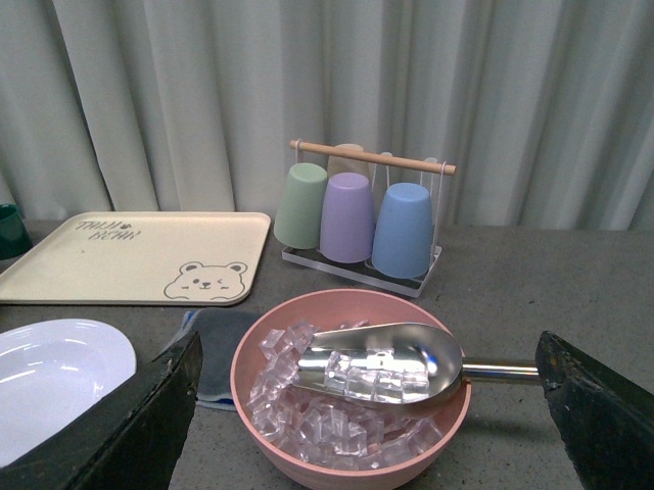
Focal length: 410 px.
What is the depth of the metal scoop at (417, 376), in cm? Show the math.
True size ≈ 8.0 cm
Edges: (410, 415), (428, 325)
Size in the image = √((428 − 410)² + (415 − 325)²) = 92 px
Depth = focal length × true size / size in the image = 410 × 8.0 / 92 = 35.7 cm
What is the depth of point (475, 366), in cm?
31.8
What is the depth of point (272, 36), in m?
0.60
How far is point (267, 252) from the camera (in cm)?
68.0
